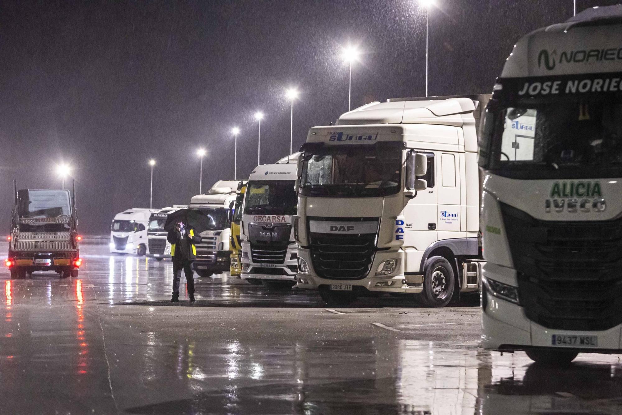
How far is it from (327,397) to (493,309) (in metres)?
2.11

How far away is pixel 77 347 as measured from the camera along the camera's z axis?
12.9m

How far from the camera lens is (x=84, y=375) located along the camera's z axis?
10430 mm

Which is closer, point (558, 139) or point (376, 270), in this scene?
point (558, 139)

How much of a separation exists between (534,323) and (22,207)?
82.9 ft

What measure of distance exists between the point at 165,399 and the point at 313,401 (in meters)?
1.33

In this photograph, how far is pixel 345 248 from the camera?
735 inches

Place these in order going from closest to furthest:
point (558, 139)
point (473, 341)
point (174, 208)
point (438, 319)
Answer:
point (558, 139), point (473, 341), point (438, 319), point (174, 208)

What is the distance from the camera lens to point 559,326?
9.80 m

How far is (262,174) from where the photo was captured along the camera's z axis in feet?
83.3

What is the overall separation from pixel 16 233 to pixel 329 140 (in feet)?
50.1

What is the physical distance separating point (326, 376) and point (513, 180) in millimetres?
2782

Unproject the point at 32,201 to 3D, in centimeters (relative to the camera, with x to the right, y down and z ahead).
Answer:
(-907, -20, 3281)

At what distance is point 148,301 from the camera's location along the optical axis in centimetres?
2116

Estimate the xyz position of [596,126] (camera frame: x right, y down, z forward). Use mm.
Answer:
(2847, -810, 10062)

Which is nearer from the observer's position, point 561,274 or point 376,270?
point 561,274

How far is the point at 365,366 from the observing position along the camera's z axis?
440 inches

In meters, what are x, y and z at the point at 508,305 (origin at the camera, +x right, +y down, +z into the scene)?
(1.97, 0.98, 10.09)

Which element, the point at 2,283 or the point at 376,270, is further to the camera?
the point at 2,283

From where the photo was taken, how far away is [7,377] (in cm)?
1032

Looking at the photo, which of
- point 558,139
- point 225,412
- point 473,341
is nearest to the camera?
point 225,412

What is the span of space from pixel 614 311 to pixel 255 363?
158 inches

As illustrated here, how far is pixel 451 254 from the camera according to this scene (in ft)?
65.3
